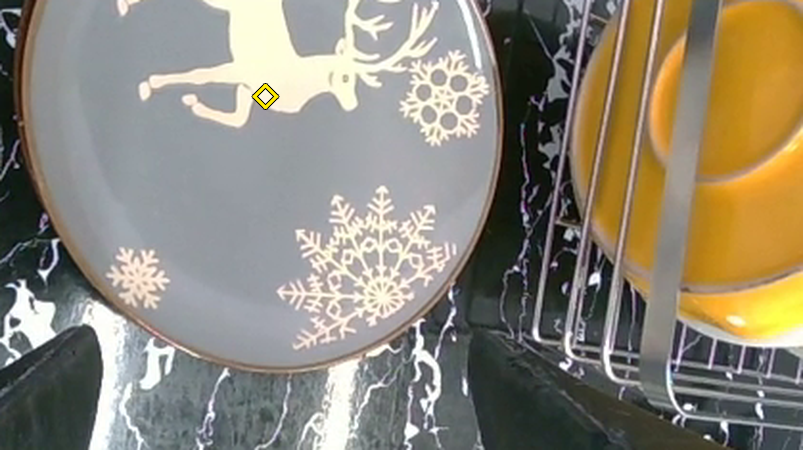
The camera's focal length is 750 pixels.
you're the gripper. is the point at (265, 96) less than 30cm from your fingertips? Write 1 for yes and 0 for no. 1
